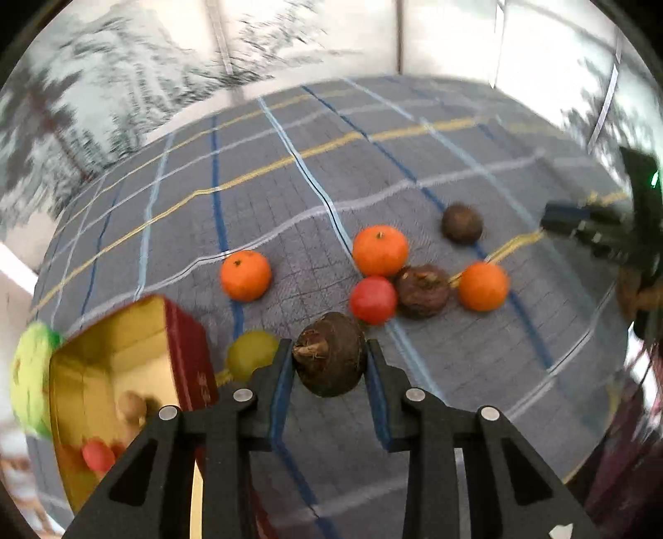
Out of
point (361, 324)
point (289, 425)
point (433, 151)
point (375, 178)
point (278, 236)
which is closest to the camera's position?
point (289, 425)

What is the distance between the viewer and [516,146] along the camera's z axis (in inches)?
11.39

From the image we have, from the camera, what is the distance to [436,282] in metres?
0.158

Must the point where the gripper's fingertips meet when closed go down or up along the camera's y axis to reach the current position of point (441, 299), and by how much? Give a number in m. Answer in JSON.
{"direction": "up", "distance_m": 0.023}

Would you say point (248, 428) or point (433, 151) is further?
point (433, 151)

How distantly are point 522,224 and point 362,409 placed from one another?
236 mm

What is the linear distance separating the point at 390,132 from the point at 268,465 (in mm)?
390

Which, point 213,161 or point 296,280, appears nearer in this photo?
point 296,280

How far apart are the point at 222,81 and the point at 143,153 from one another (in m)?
0.278

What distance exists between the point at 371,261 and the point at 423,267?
38 millimetres

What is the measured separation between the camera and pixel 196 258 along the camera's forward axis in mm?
216

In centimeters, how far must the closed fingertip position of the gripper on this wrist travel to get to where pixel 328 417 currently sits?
5.0

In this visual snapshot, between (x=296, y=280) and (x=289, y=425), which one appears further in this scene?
(x=296, y=280)

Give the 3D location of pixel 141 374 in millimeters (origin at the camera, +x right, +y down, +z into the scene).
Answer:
(-160, 79, 163)

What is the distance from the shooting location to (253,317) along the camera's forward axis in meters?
0.181

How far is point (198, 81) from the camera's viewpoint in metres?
0.432

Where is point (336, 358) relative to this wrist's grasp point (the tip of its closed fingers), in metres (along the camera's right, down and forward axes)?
(0.003, -0.003, -0.029)

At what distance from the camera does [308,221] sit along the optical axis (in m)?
0.223

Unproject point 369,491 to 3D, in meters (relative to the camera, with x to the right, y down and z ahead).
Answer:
(0.024, 0.128, 0.115)

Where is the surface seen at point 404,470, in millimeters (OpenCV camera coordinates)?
(45, 114, 119)

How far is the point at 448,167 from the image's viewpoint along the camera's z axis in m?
0.256

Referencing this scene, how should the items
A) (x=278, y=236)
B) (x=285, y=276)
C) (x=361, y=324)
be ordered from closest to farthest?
(x=361, y=324) → (x=285, y=276) → (x=278, y=236)

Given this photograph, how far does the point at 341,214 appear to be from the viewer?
224 mm

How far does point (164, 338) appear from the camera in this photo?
0.177 m

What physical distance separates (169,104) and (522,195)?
2.497 feet

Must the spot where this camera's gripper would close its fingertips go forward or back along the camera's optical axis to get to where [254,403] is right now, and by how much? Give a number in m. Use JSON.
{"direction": "back", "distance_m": 0.057}

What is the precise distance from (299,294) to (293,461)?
0.384ft
